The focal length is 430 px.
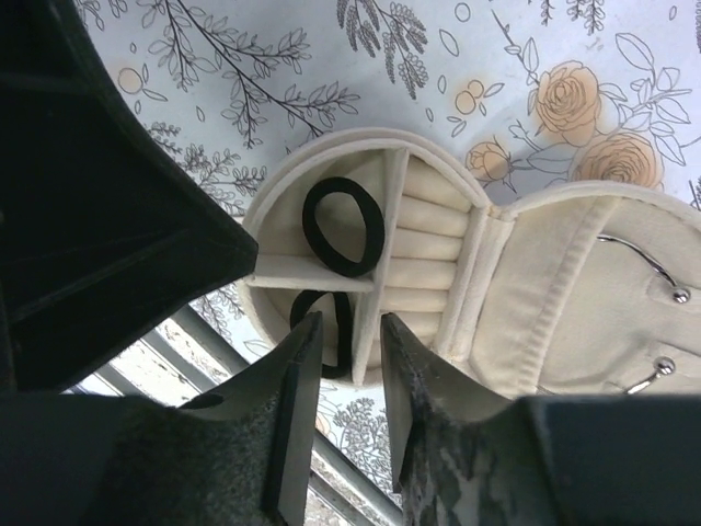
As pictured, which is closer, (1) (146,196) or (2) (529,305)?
(1) (146,196)

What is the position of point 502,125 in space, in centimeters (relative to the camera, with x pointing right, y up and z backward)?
(6.0, 5.8, -17.5)

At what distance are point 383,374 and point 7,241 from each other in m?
0.122

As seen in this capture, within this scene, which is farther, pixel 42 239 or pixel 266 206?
pixel 266 206

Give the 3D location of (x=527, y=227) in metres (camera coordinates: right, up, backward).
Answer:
(0.063, 0.015, -0.155)

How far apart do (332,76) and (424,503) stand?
0.148 meters

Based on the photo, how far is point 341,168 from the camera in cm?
15.5

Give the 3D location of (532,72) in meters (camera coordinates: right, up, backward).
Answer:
(0.071, 0.077, -0.169)

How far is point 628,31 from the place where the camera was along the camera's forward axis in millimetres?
166

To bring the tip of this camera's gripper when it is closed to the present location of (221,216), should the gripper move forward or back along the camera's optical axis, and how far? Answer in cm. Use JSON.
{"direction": "back", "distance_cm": 2.9}

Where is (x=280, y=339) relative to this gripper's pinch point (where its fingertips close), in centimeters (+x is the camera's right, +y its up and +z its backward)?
(-2.7, -0.8, -1.3)

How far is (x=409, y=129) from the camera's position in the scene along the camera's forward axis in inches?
6.82

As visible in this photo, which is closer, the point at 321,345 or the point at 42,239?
the point at 42,239

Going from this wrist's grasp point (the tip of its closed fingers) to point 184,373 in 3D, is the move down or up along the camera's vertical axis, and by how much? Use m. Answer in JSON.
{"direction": "down", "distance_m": 0.032}

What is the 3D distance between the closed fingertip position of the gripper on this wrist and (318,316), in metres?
0.013

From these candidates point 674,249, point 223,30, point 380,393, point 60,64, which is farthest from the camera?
point 380,393

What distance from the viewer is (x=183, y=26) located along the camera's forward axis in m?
0.157

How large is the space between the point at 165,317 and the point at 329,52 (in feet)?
0.374

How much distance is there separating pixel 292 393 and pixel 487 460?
0.054m

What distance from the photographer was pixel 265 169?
17.5 cm

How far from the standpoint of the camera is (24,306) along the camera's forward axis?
0.077m

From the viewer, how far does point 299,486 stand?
0.346 feet

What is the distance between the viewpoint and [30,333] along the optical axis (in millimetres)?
91

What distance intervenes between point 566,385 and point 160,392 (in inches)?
7.12

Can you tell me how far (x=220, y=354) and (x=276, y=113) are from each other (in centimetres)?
11.2

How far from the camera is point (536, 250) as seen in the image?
0.509ft

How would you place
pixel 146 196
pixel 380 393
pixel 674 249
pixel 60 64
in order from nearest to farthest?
pixel 60 64, pixel 146 196, pixel 674 249, pixel 380 393
